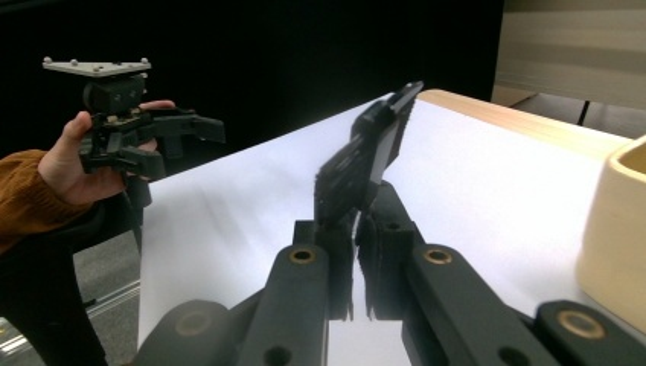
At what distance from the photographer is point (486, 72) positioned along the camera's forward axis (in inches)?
49.70

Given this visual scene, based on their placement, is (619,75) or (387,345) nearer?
(387,345)

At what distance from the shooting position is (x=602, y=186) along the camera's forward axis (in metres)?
0.19

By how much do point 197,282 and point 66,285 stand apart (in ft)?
0.81

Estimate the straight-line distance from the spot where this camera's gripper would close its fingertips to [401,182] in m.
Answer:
0.30

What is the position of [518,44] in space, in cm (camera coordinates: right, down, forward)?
(87.0, -60.8, 144.6)

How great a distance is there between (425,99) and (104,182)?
555mm

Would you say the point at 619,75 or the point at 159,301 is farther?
the point at 619,75

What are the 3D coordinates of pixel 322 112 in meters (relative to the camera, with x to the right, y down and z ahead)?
(0.002, -0.221, 1.034)

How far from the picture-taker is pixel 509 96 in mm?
1839

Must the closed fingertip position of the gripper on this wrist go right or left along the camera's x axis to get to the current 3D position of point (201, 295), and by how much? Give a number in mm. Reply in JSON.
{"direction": "left", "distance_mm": 125}

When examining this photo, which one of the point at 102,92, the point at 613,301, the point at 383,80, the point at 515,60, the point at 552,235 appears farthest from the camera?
the point at 515,60

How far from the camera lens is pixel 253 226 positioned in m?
0.39

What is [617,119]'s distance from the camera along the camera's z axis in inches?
60.96

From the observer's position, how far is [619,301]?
0.21 m

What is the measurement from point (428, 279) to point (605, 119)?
2045mm

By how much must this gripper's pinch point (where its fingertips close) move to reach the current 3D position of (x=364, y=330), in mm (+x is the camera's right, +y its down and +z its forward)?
(24, 105, 140)

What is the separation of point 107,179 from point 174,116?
10.0 cm

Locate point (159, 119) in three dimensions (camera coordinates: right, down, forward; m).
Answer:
(-0.178, -0.069, 0.361)

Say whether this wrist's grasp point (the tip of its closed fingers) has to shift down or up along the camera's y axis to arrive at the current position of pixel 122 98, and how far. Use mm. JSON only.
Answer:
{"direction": "up", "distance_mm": 95}

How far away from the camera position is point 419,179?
401 mm

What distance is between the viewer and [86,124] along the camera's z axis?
32.3 cm

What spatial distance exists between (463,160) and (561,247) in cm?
16.3

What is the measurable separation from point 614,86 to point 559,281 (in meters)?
1.38

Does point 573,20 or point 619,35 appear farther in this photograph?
point 573,20

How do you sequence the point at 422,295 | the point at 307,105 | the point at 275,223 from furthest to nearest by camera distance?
1. the point at 307,105
2. the point at 275,223
3. the point at 422,295

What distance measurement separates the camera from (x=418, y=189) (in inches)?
15.15
